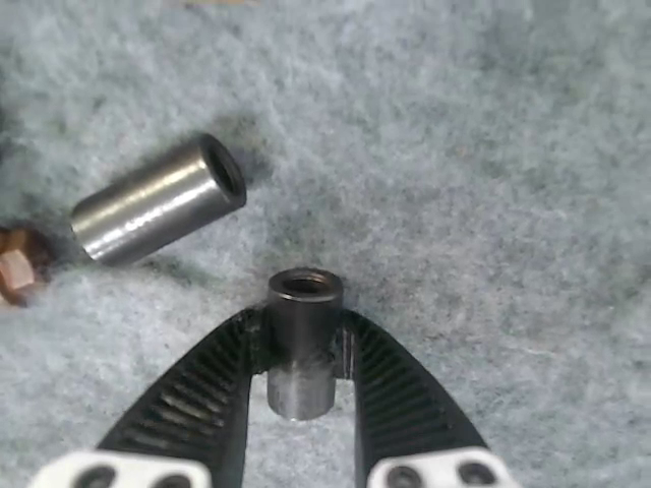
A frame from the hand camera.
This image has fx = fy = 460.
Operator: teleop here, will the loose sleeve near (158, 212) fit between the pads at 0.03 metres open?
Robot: yep
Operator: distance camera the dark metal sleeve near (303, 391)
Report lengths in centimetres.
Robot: 11.0
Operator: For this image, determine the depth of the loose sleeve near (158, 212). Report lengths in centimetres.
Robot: 9.6
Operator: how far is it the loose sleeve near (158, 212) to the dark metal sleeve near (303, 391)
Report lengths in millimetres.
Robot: 53
